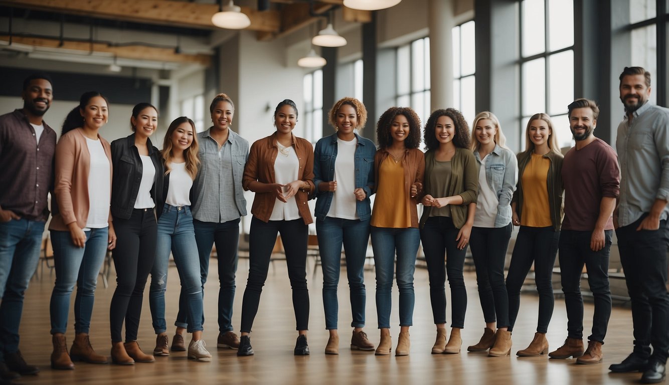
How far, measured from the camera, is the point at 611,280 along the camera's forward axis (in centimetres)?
739

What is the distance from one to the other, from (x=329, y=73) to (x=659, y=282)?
10949 millimetres

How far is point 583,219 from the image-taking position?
13.4 feet

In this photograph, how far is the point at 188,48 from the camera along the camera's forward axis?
16406mm

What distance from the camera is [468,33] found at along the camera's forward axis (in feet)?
36.2

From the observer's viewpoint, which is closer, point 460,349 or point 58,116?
point 460,349

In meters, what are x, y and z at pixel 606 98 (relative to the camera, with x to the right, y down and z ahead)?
(3.39, -1.17, 8.27)

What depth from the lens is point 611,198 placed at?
396 cm

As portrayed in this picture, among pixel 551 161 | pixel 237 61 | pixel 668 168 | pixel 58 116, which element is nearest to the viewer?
pixel 668 168

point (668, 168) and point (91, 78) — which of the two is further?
point (91, 78)

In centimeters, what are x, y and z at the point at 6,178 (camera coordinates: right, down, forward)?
(-177, -8, 358)

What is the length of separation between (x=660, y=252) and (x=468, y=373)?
1286 mm

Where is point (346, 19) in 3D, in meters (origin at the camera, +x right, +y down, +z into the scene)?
(0.22, -3.07, 11.77)

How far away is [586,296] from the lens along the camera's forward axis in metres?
7.48

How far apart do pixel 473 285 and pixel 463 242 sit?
464 centimetres

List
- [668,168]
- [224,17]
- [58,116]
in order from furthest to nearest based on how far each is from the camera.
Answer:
[58,116] → [224,17] → [668,168]

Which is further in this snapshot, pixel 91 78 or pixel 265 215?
pixel 91 78

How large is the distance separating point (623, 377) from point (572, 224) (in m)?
0.94

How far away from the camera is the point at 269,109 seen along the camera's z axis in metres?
15.2

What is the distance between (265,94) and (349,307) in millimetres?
9390

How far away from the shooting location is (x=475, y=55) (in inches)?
406

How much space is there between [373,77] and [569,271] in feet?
29.2

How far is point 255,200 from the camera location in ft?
14.5
